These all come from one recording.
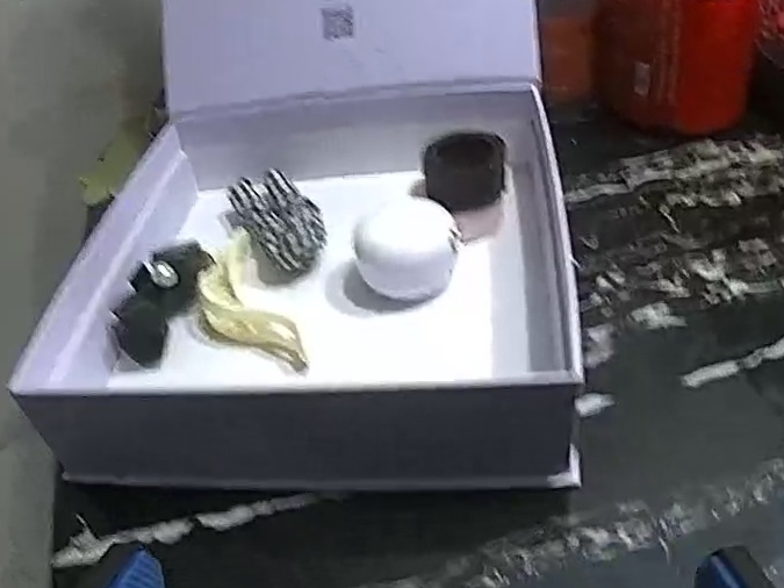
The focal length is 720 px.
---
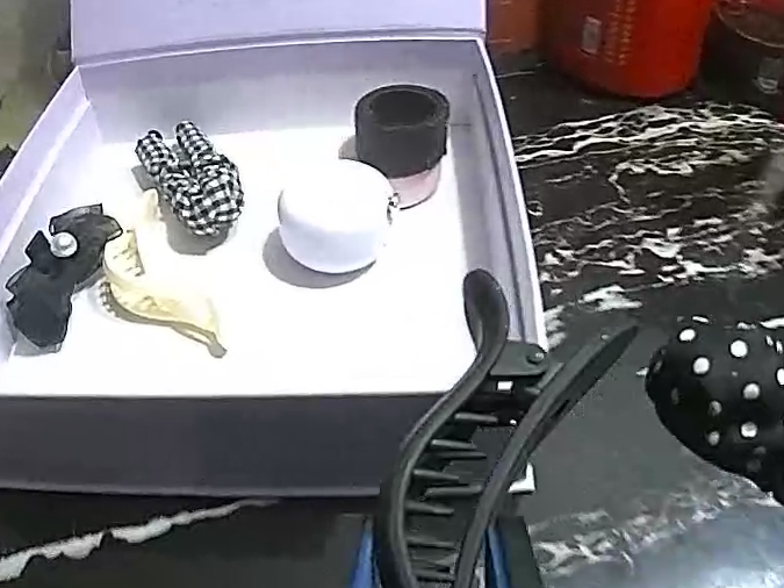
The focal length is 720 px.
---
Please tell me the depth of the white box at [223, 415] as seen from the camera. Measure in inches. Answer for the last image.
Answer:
8
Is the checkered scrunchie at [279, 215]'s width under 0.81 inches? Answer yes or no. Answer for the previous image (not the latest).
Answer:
No
